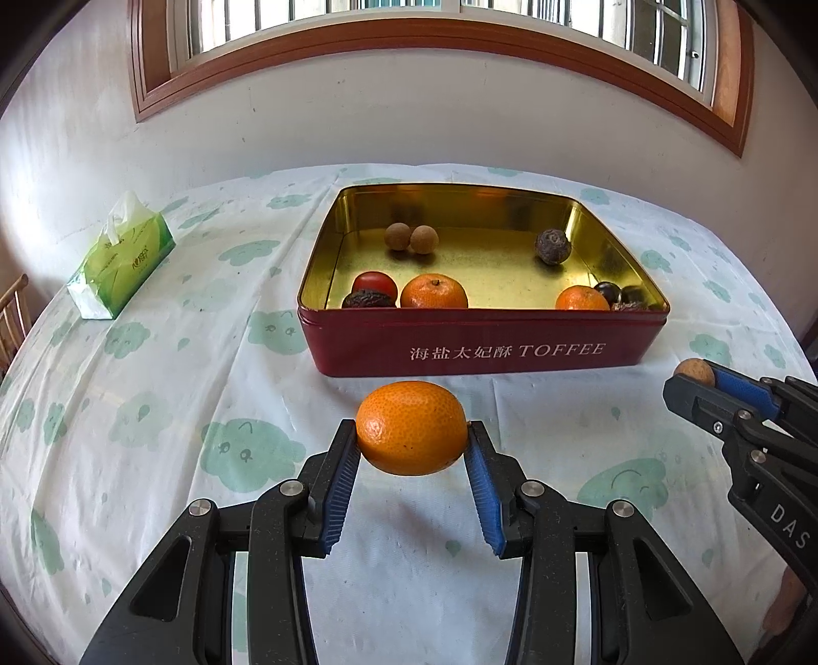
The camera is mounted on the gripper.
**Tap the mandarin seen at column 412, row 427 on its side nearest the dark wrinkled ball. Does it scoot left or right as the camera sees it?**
left

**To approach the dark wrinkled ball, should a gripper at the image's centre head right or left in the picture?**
right

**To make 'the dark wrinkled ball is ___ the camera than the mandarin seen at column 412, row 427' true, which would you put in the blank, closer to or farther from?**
farther from

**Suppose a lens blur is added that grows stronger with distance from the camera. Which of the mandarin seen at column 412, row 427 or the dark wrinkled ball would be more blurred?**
the dark wrinkled ball

